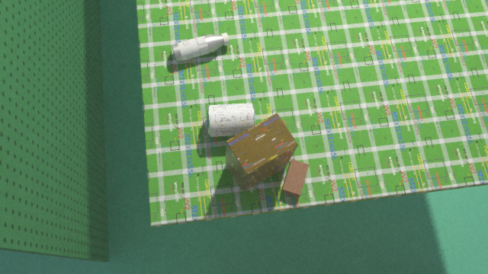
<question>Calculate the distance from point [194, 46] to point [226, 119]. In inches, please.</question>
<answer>8.6 inches</answer>
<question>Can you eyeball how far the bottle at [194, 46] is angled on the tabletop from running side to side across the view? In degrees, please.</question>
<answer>19 degrees</answer>
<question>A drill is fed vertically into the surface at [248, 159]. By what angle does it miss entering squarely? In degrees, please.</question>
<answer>0 degrees</answer>
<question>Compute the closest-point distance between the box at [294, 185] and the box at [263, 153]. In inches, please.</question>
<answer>0.2 inches</answer>
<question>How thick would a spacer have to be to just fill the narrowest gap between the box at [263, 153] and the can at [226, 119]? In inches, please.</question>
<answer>0.9 inches</answer>
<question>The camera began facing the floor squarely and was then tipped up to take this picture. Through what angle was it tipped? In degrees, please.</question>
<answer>18 degrees</answer>
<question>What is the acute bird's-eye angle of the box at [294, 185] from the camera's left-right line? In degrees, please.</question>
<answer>72 degrees</answer>
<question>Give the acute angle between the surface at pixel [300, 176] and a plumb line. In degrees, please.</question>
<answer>90 degrees</answer>
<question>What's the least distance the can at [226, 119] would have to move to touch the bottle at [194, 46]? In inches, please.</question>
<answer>5.7 inches</answer>
